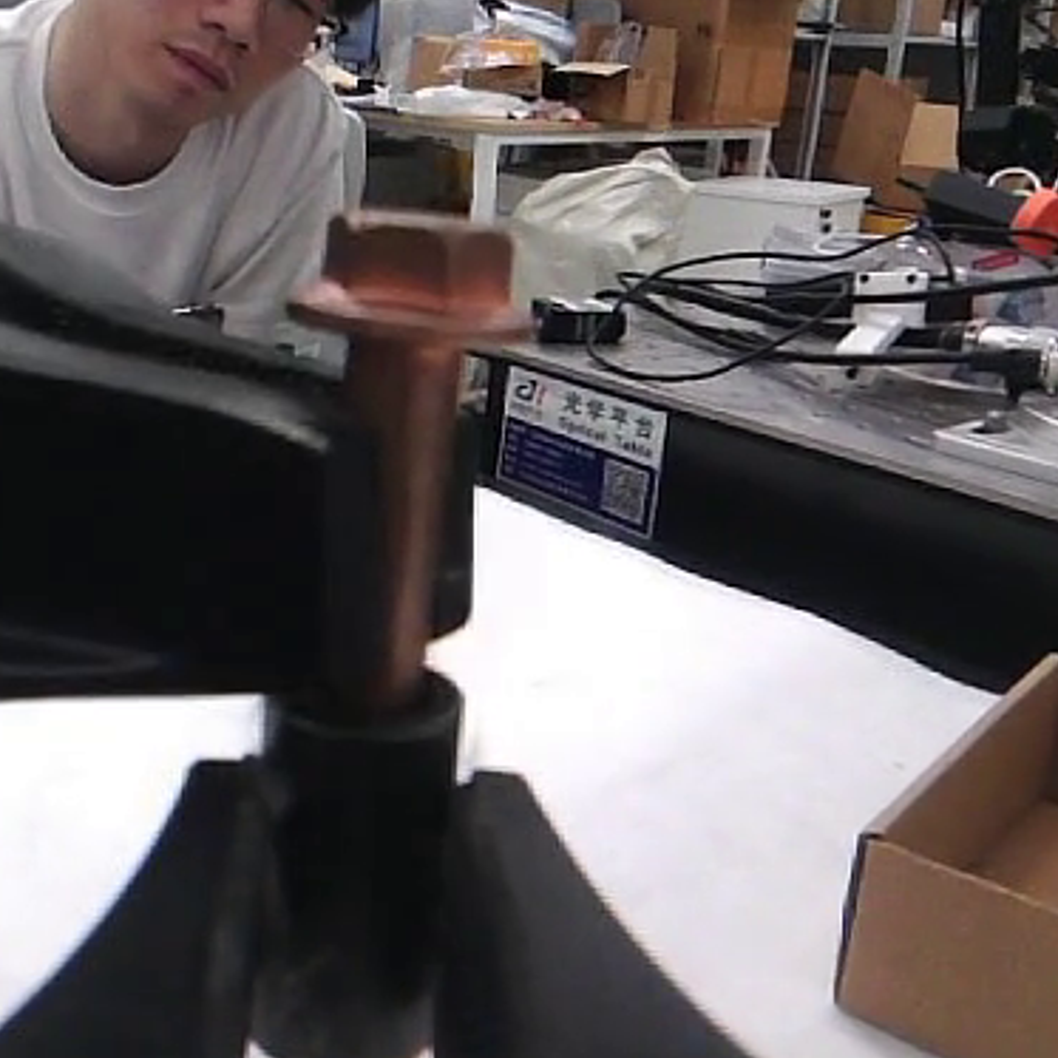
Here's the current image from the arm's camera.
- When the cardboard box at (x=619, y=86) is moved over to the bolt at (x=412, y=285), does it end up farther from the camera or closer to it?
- closer
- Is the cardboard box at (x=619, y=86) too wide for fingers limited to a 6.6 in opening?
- yep
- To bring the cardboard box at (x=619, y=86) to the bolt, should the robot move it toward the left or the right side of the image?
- left
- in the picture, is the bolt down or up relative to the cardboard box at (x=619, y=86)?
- down
